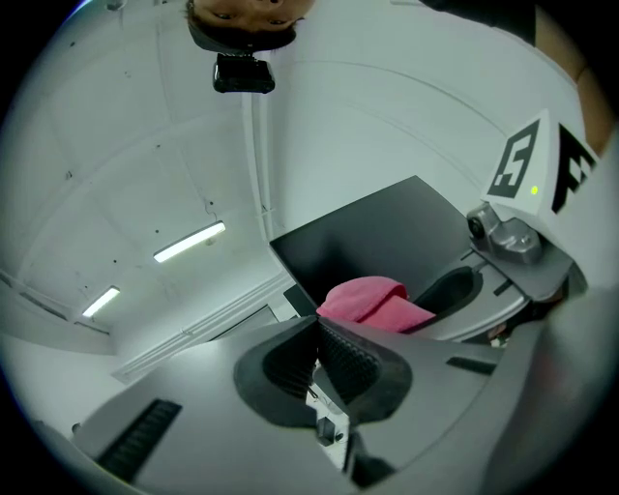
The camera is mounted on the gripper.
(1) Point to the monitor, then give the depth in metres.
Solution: column 368, row 237, 0.2 m
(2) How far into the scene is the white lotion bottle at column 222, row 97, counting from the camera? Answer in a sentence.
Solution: I don't see the white lotion bottle anywhere in the frame.
